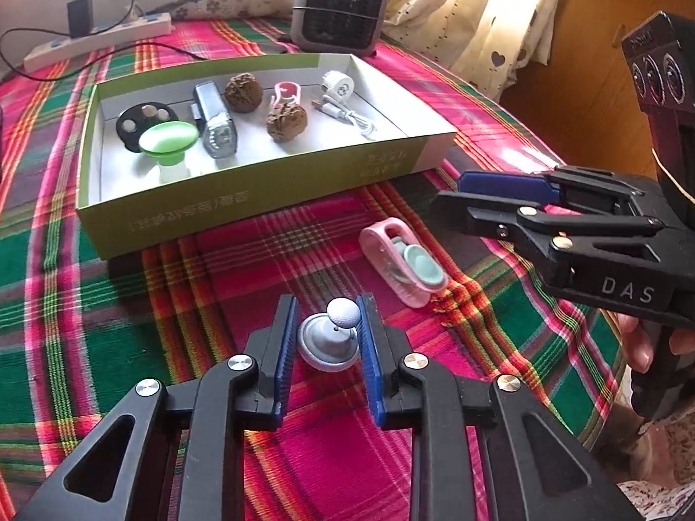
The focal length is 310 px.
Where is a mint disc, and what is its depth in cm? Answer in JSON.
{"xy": [425, 265], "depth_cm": 13.5}
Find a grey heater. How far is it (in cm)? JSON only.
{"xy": [339, 13], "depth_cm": 32.0}
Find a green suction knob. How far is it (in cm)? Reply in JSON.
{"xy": [166, 142], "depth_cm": 13.7}
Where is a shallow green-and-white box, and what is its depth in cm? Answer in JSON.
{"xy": [246, 205], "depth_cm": 15.0}
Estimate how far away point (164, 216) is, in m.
0.125
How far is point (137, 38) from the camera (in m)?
0.334
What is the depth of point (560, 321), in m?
0.152
